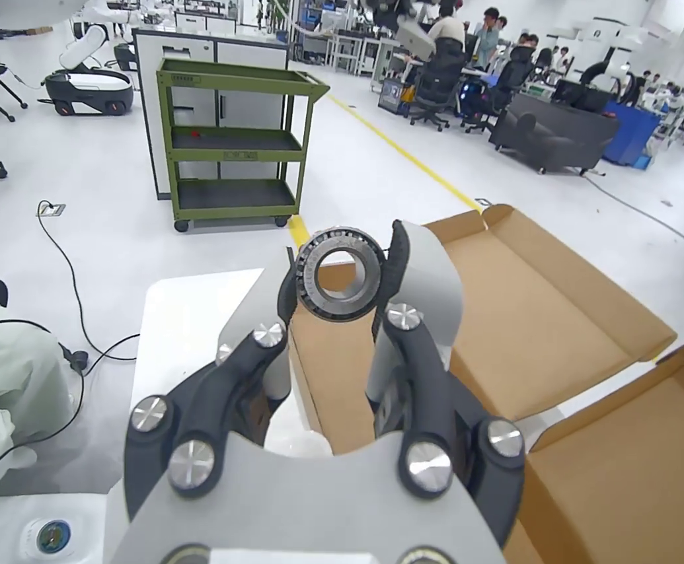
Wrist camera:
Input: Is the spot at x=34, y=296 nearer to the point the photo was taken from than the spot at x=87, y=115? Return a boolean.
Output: True
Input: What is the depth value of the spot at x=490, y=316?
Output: 0.49 metres.
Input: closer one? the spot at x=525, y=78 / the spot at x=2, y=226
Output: The spot at x=2, y=226.
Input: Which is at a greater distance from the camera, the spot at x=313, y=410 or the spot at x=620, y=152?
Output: The spot at x=620, y=152.
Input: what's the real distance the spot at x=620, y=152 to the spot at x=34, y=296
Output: 4.92 metres.
